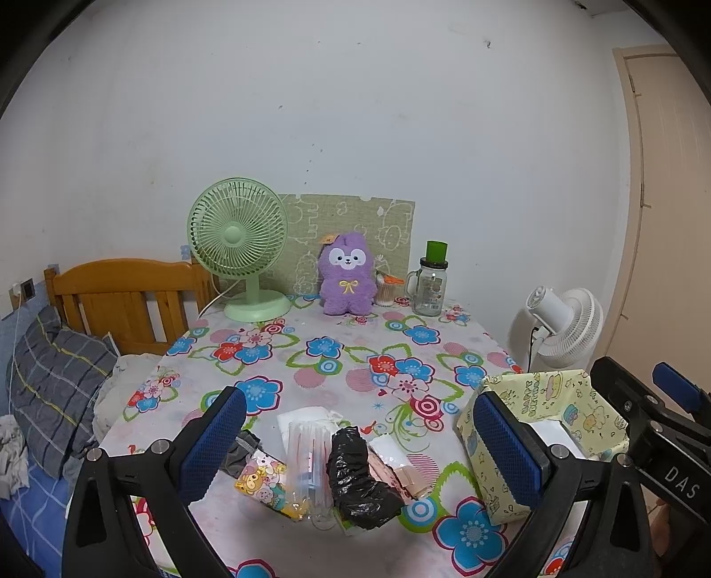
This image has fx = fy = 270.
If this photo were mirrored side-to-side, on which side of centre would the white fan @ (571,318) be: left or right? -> left
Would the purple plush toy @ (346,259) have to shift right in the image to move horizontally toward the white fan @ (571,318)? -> yes
